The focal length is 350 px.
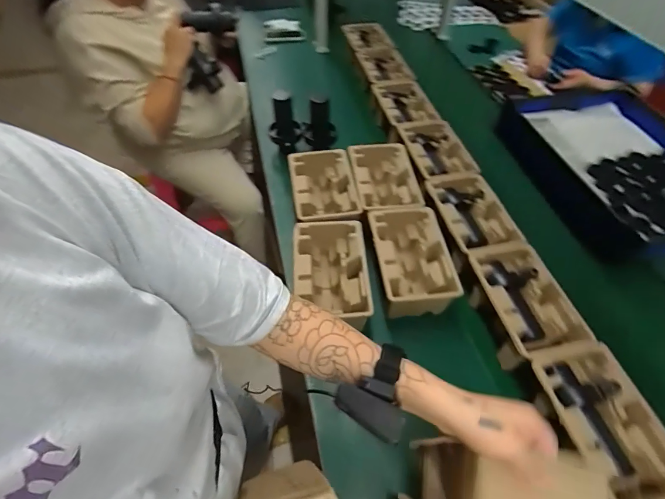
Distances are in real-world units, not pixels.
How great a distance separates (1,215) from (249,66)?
1383mm

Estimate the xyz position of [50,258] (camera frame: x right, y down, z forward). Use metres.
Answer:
(-0.154, 0.005, 0.193)

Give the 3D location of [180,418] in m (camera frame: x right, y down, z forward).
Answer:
(-0.110, 0.122, 0.255)

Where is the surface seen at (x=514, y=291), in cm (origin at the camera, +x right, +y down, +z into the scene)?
(37.7, 8.7, 72.8)

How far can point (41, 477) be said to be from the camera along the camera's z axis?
163 mm

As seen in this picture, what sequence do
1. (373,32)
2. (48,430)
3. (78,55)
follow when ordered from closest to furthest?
(48,430) < (78,55) < (373,32)

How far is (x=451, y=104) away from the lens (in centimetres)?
139.7

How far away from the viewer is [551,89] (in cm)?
125.9

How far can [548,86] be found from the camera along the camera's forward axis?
50.10 inches

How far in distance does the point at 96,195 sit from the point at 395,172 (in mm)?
740

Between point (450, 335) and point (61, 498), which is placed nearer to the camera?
point (61, 498)

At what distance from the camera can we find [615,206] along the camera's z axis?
90.4 cm

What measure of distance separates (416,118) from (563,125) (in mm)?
562

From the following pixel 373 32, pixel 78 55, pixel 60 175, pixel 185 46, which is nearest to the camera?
pixel 60 175

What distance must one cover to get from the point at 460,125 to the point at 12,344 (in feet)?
4.79

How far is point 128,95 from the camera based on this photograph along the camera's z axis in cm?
94.0

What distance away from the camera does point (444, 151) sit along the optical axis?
36.90 inches

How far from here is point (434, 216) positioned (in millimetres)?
770

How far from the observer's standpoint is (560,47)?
4.376 ft

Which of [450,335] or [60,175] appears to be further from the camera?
[450,335]

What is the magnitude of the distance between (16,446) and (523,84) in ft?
5.05

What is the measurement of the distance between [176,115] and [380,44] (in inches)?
28.80

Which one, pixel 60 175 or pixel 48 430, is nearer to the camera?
pixel 48 430
